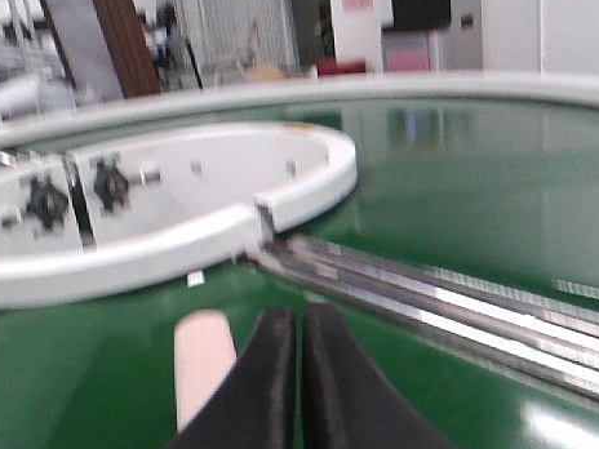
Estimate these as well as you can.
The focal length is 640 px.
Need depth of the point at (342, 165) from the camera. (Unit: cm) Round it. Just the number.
83
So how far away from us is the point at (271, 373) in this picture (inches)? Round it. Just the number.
4
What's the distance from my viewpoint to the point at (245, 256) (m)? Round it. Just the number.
0.70
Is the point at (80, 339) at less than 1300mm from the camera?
yes
